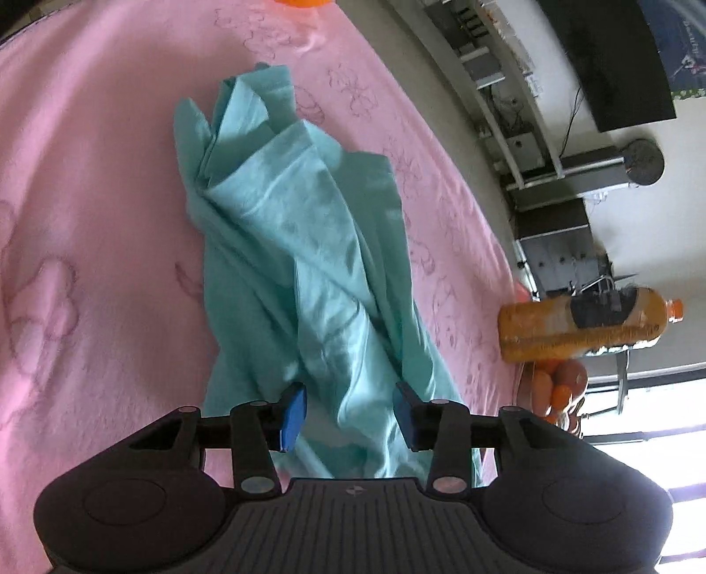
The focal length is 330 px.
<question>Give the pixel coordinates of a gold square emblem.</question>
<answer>I can't answer that: there isn't a gold square emblem in the photo.</answer>
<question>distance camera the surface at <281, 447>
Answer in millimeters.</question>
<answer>97 millimeters</answer>
